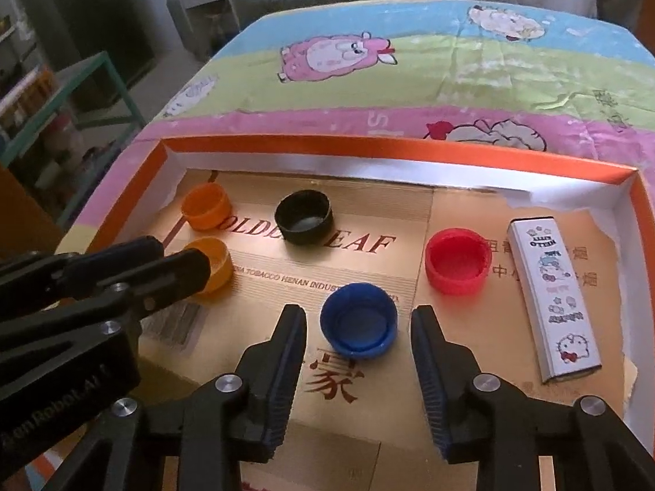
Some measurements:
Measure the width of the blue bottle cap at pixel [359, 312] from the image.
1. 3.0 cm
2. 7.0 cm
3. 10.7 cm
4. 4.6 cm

1

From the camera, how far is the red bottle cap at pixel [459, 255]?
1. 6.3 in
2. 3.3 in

1

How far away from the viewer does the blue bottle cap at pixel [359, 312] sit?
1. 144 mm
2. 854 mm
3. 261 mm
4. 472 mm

1

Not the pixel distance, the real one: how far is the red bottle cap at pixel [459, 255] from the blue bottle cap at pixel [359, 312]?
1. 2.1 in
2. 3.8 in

1

